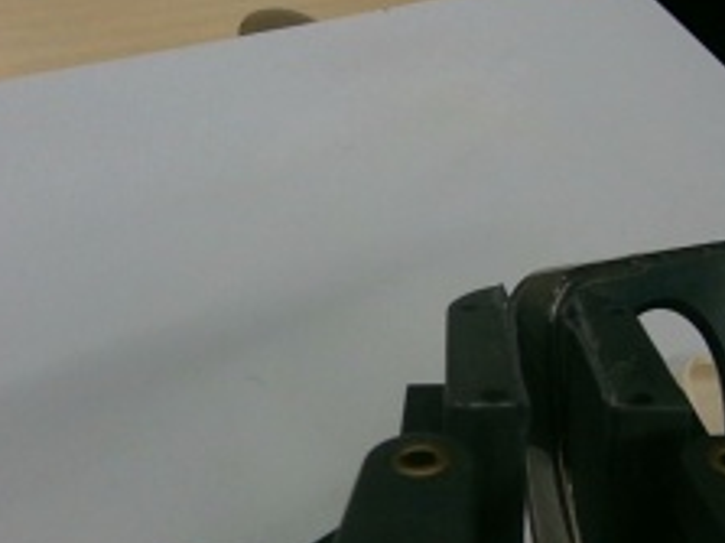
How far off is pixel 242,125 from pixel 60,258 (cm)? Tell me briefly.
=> Pixel 60,258 and pixel 242,125 are 9.7 centimeters apart.
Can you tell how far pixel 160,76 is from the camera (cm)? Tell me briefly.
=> The distance between the lens and pixel 160,76 is 33.1 centimeters.
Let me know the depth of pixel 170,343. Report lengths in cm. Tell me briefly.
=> In camera coordinates, pixel 170,343 has a depth of 25.8 centimeters.
